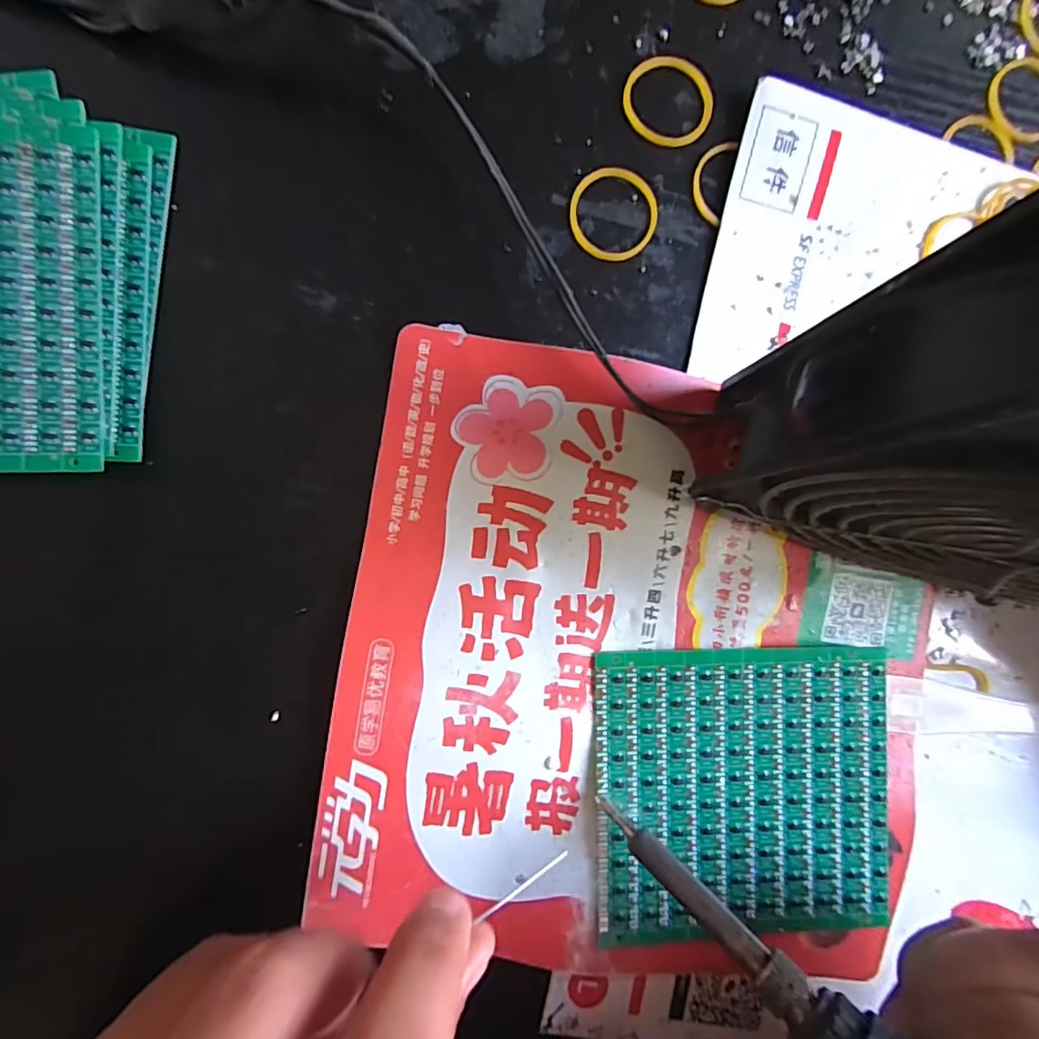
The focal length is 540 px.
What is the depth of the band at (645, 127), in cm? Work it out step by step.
Endpoints: (667, 55), (667, 148)
Actual size: about 3.1 cm
Size in pixels = 148 - 55 = 93 px
Depth = focal length * actual size / size in pixels = 540 * 3.1 / 93 = 18.0 cm
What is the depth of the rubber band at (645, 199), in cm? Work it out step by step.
Endpoints: (613, 166), (613, 263)
Actual size: about 3.2 cm
Size in pixels = 263 - 166 = 97 px
Depth = focal length * actual size / size in pixels = 540 * 3.2 / 97 = 17.8 cm
